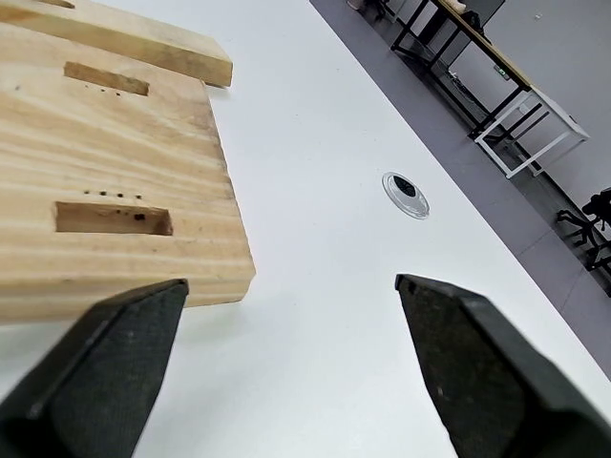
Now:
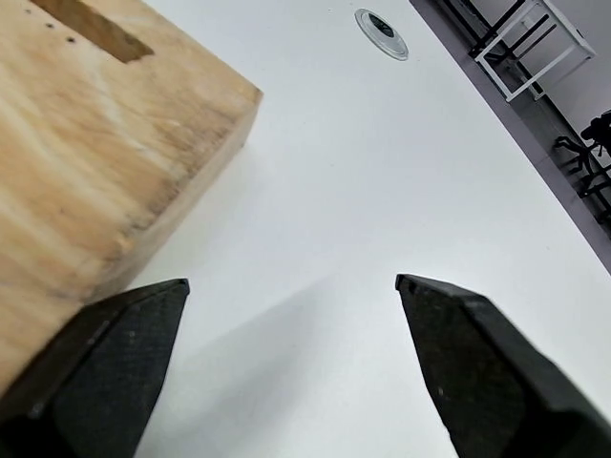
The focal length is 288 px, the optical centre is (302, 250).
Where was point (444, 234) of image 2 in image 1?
hidden
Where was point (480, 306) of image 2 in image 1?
on the gripper
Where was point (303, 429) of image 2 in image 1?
out of view
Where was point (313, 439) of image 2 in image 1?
out of view
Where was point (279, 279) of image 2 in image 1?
out of view
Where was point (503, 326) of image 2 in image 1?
on the gripper
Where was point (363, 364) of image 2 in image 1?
out of view
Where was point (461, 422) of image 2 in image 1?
on the gripper
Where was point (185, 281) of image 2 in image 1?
on the gripper
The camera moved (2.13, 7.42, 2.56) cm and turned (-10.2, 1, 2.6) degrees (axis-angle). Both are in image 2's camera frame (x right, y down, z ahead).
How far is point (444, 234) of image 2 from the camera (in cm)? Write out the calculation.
Same point in image 1: hidden, so can't triangulate
Depth by eye: about 20.3 cm
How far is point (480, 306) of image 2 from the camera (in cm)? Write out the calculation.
Same point in image 1: it moves with the camera, so can't triangulate
Depth by eye: about 6.6 cm
